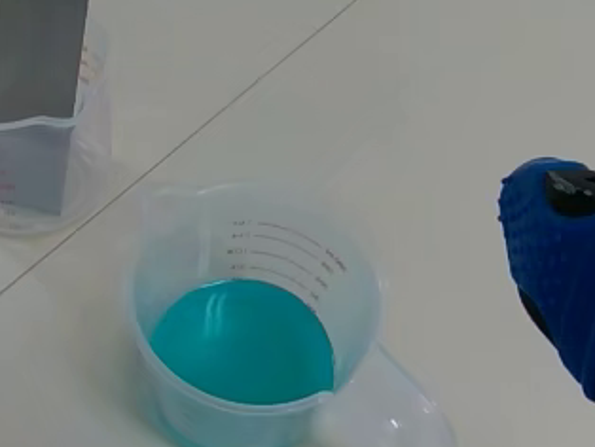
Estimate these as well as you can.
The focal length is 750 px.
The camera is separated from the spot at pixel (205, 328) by 32.3 centimeters.
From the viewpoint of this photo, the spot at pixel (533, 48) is 50.6 centimeters away.
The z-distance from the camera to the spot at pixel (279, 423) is 29.3 centimeters.
